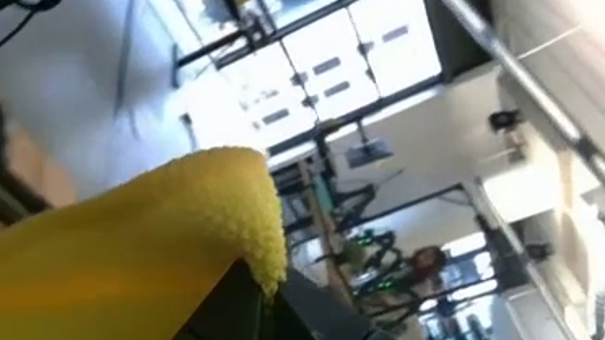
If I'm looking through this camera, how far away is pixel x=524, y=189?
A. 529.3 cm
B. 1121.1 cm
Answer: A
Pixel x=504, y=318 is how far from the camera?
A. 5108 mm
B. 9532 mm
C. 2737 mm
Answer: A
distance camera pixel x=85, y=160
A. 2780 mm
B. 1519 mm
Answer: A
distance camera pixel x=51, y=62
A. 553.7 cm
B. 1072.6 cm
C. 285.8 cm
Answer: C
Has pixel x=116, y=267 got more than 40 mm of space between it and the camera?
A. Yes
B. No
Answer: A
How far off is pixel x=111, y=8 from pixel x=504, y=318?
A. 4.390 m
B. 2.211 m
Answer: A
